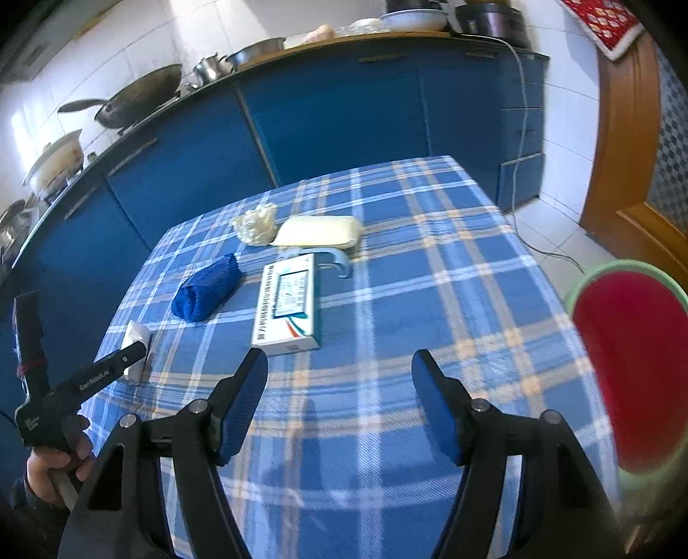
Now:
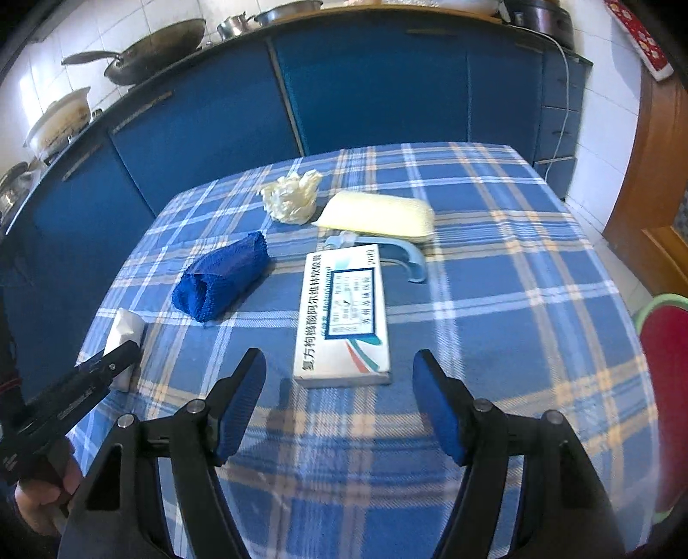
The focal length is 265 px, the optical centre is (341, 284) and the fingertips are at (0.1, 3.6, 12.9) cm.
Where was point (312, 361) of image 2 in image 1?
[264, 334]
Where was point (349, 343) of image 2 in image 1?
[287, 319]
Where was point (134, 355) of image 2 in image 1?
[142, 353]
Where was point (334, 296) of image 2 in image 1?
[280, 291]
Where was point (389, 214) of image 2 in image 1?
[323, 230]
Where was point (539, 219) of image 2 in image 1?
[459, 215]
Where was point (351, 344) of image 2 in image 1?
[289, 320]
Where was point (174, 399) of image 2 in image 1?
[173, 380]
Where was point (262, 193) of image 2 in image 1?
[234, 224]
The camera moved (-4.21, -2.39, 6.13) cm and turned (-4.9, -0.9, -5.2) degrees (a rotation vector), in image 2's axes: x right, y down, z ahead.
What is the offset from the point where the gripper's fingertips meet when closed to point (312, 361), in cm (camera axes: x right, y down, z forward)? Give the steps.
Match in image 1: (264, 334)
Lens distortion: small
Corrected for the turn = (264, 334) rotated by (4.9, 0.9, 5.2) degrees = (266, 304)
Disparity in y = 304 - 361 = -57 px
Pixels from centre = 304 - 284 = 20 px
Depth = (focal length × move down - pixels from centre × move ahead) / disparity = (265 × (-2.39) - 20 × 6.13) / (-57) = (-633.35 - 122.6) / (-57) = -755.95 / (-57) = 13.3 cm
Right of the camera = (x - centre x) × depth / focal length = (312 - 341) × 13.3 / 265 = -1.5 cm
Down from the camera = (y - centre y) × depth / focal length = (361 - 284) × 13.3 / 265 = 3.9 cm
Offset = (right, down, depth) - fingertips = (-1.5, 3.9, 13.3) - (0.1, 3.6, 12.9) = (-1.6, 0.3, 0.4) cm
Between the fingers? yes
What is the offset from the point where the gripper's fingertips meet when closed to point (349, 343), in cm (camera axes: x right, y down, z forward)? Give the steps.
Match in image 1: (287, 319)
Lens distortion: small
Corrected for the turn = (287, 319) rotated by (4.9, 0.9, 5.2) degrees = (290, 291)
Disparity in x = 290 - 349 = -59 px
Pixels from centre = 290 - 341 = -51 px
Depth = (focal length × move right - pixels from centre × move ahead) / disparity = (265 × (-4.21) - (-51) × 6.13) / (-59) = (-1115.65 - (-312.63)) / (-59) = -803.02 / (-59) = 13.6 cm
Right of the camera = (x - centre x) × depth / focal length = (349 - 341) × 13.6 / 265 = 0.4 cm
Down from the camera = (y - centre y) × depth / focal length = (343 - 284) × 13.6 / 265 = 3.0 cm
Offset = (right, down, depth) - fingertips = (0.4, 3.0, 13.6) - (0.1, 3.6, 12.9) = (0.3, -0.6, 0.7) cm
Between the fingers? maybe
